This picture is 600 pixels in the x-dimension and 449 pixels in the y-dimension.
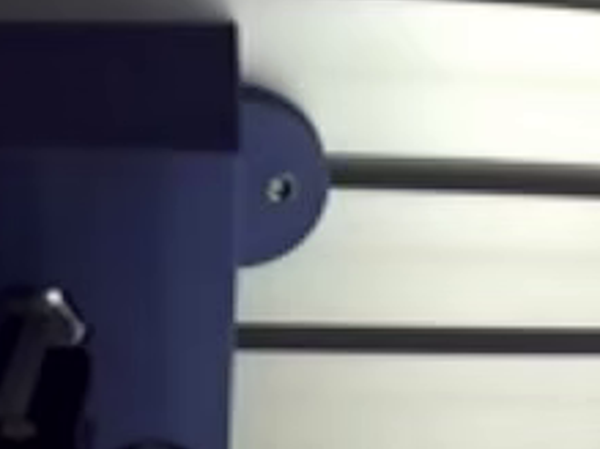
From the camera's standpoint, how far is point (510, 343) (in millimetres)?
292

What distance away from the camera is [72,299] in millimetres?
190

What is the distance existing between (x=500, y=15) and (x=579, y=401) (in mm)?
121

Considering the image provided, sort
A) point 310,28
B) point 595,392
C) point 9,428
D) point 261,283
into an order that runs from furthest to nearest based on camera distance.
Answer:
point 595,392 → point 261,283 → point 310,28 → point 9,428

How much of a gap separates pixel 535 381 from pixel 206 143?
0.153 m

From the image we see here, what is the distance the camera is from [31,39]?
22.2 cm

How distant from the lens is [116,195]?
0.181 meters

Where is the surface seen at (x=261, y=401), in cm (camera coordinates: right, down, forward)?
(-1.1, 4.9, 29.2)

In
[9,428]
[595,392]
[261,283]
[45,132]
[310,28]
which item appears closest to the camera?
[9,428]

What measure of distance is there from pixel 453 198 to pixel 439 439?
7.9 centimetres

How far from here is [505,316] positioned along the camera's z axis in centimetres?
28.2

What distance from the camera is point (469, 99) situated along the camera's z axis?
0.250m

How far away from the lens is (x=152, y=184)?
180 mm

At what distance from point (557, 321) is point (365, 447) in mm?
67

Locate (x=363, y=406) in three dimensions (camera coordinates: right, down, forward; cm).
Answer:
(1.8, 5.1, 29.5)

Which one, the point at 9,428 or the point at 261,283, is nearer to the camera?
the point at 9,428

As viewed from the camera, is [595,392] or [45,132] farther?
[595,392]

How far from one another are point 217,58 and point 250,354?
3.83 inches

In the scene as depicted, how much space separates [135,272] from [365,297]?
100 millimetres

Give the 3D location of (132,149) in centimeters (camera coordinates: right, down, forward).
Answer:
(-2.8, -1.3, 17.8)

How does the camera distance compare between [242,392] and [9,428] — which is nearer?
[9,428]

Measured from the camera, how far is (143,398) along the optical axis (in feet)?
0.659

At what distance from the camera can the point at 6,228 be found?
0.597 ft
